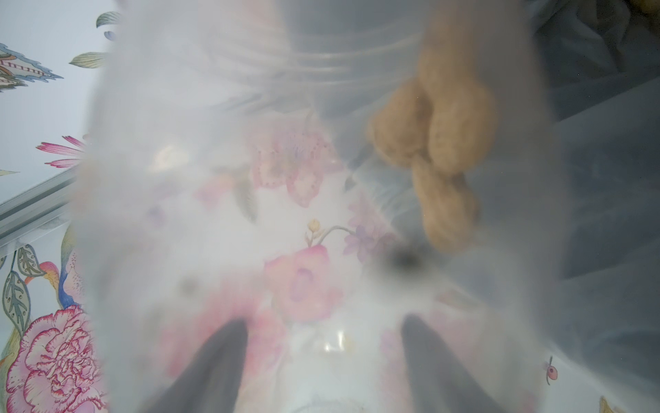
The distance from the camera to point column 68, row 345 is 0.304 m.
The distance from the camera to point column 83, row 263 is 0.328 m.
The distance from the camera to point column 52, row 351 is 0.302 m.
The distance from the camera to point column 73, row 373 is 0.296 m.
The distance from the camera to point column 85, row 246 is 0.274 m.
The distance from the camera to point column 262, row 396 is 0.059 m.
